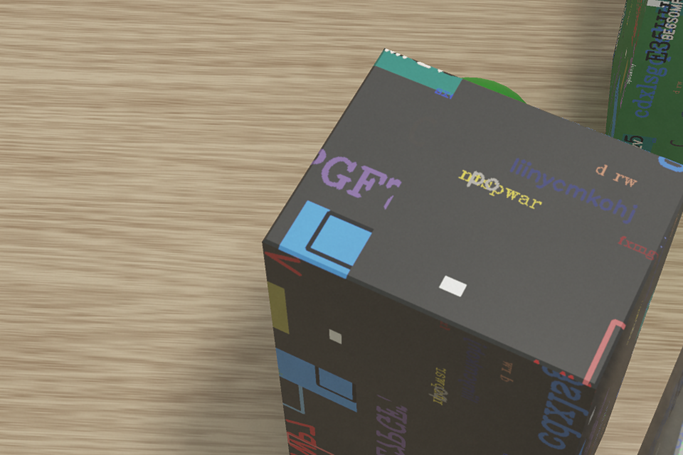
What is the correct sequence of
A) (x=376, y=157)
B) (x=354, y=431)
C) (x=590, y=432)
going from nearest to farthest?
(x=376, y=157), (x=590, y=432), (x=354, y=431)

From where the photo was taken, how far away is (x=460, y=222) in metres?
0.352

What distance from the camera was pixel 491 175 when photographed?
35.9cm

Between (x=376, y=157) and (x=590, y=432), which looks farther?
(x=590, y=432)

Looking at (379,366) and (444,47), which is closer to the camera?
(379,366)

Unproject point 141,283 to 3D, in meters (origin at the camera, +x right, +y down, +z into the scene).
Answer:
(-0.076, 0.021, 0.539)

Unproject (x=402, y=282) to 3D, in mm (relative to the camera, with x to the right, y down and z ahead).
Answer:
(15, 13, 343)

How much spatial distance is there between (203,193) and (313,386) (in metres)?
0.167

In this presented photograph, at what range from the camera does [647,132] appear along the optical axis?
518 mm

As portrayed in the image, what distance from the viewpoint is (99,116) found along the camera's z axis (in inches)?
22.85

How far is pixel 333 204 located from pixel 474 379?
0.057 m

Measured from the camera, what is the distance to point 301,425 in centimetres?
44.1

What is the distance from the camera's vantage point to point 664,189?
356mm

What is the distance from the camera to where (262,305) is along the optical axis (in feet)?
1.749

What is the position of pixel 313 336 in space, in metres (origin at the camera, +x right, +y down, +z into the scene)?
(-0.008, 0.030, 0.382)

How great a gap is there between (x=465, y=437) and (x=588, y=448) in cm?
5.8

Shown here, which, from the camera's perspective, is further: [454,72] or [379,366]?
[454,72]

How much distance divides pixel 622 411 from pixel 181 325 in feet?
0.540

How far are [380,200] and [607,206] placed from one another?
5.7 cm

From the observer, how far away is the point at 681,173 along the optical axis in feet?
1.175

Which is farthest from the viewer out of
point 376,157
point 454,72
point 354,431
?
point 454,72

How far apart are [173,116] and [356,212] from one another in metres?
0.241

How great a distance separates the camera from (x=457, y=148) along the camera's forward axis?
0.363 meters
